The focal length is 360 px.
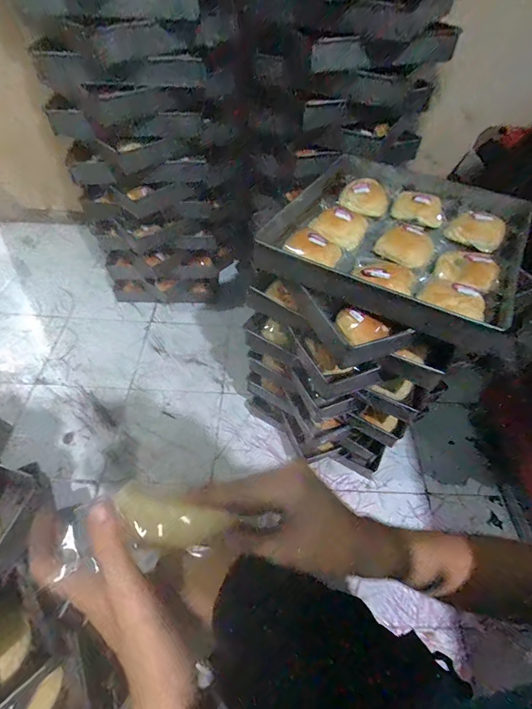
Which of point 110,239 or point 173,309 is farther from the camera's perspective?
point 173,309

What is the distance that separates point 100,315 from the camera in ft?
4.316

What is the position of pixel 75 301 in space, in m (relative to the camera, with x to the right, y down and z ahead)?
(-0.705, -0.197, 1.345)

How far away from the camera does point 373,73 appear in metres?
0.785

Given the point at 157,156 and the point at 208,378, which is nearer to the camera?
the point at 157,156

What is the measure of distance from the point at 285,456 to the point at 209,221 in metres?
0.792

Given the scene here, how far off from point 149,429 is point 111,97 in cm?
86.8

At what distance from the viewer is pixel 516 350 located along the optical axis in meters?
0.508

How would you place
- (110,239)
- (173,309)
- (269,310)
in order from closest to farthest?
(269,310) → (110,239) → (173,309)

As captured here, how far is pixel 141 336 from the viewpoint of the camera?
4.214 feet

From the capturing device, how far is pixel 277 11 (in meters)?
0.761

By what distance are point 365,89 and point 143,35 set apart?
1.660ft

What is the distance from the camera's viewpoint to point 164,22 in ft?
2.588

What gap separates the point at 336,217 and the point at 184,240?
2.260 feet

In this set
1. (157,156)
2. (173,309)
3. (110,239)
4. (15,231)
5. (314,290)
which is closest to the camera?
(314,290)

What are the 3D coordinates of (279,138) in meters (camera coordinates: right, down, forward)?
(0.037, -0.569, 0.959)

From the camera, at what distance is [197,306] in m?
1.393

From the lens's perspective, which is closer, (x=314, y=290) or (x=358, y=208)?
(x=314, y=290)

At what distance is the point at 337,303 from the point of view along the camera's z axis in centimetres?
60.8

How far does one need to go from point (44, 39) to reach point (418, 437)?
4.440 ft

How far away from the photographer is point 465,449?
1.043 metres

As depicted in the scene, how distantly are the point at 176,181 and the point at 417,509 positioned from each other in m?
1.132

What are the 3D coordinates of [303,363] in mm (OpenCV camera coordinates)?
(76, 18, 745)
